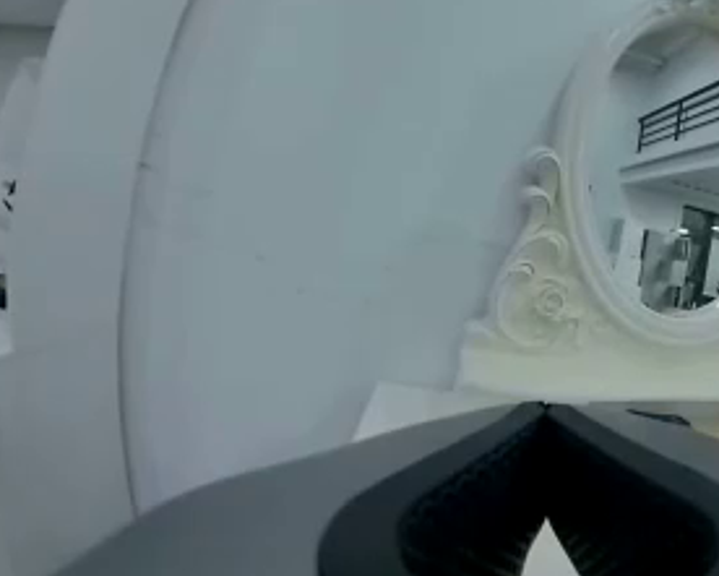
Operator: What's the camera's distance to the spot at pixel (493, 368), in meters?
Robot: 0.538
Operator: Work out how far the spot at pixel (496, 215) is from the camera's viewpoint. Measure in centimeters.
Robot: 60.5
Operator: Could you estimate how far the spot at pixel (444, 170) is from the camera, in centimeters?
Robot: 61.4
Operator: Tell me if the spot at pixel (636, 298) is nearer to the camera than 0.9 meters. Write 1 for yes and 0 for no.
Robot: 1
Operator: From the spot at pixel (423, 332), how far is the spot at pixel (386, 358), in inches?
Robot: 3.0
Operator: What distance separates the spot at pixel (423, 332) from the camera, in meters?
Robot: 0.663
